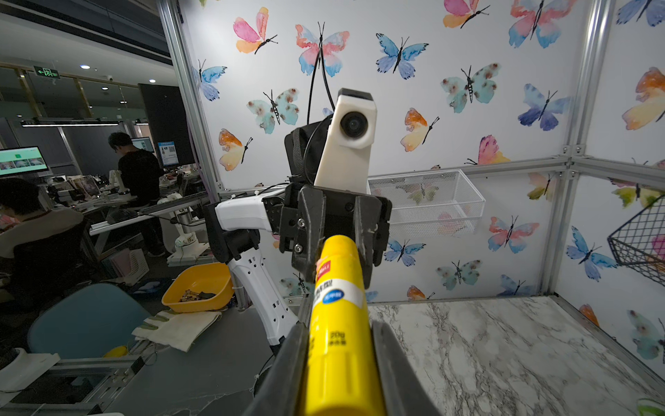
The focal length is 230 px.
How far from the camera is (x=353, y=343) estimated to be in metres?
0.07

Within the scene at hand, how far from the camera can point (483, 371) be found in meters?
0.55

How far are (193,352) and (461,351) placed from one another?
0.74m

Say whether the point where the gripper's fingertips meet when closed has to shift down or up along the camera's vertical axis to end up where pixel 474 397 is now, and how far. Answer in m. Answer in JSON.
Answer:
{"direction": "down", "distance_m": 0.331}

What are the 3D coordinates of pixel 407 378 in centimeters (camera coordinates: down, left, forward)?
(4.4, -2.0, 6.3)

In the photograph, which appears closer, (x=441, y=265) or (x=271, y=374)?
(x=271, y=374)

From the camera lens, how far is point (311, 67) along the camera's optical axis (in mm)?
650

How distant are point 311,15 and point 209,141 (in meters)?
0.43

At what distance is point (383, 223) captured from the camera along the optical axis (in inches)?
8.23

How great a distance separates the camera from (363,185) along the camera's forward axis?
0.21 meters

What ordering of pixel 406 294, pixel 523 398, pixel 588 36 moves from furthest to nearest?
pixel 406 294, pixel 588 36, pixel 523 398

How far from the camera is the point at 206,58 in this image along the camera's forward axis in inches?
24.56

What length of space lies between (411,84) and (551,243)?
633 millimetres

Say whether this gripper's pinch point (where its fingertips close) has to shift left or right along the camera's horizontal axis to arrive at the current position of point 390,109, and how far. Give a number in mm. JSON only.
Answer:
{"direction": "right", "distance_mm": 164}

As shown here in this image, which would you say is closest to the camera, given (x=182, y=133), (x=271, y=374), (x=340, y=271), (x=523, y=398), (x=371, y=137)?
(x=271, y=374)

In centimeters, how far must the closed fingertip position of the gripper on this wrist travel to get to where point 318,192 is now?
11.3

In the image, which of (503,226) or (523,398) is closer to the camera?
(523,398)

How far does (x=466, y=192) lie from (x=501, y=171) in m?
0.17

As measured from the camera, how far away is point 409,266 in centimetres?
81.4

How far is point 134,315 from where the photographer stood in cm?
118.2

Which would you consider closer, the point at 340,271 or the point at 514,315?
the point at 340,271

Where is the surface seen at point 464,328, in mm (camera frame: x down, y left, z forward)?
(322, -368, 656)

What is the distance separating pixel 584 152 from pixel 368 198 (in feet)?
2.59

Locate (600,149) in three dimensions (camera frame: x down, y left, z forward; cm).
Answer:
(-13.5, -67.5, 58.7)

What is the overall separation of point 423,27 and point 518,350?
81.2cm

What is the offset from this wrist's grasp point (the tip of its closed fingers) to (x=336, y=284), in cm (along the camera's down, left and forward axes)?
(-1.9, 0.0, 0.5)

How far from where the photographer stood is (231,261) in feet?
1.58
